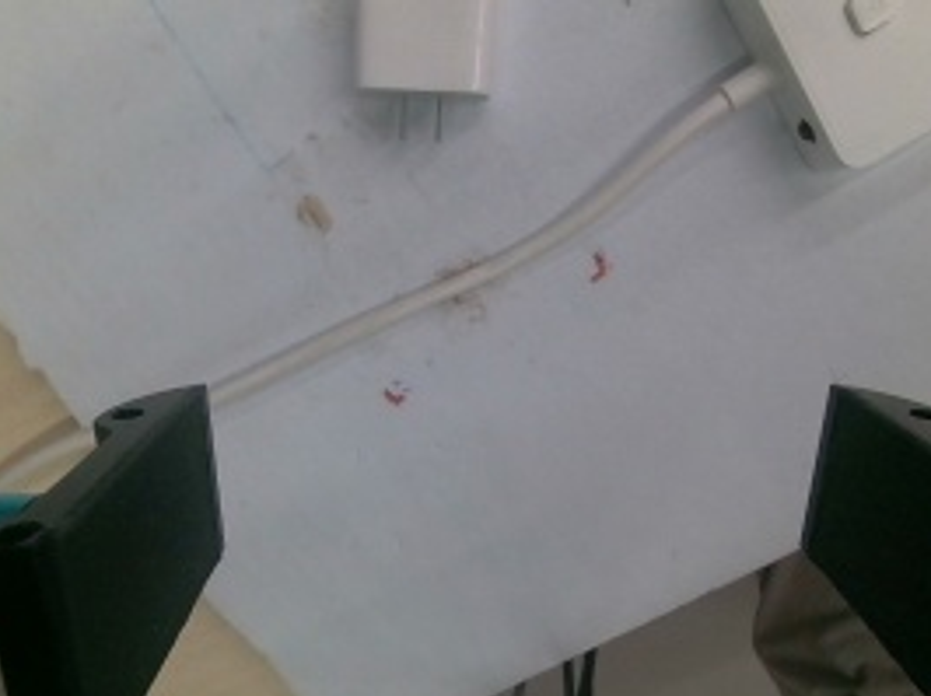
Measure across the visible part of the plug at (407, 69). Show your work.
Actual size ≈ 4.6 cm
Edges: (355, 69), (488, 69)
Size in the image = 488 - 355 = 133 px
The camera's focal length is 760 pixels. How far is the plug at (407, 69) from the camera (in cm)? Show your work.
Depth = focal length × actual size / size in the image = 760 × 4.6 / 133 = 26.3 cm
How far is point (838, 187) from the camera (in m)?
0.275
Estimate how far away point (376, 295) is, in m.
0.303
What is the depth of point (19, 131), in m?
0.300
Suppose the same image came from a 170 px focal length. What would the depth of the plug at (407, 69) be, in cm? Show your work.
Depth = focal length × actual size / size in the image = 170 × 4.6 / 133 = 5.9 cm
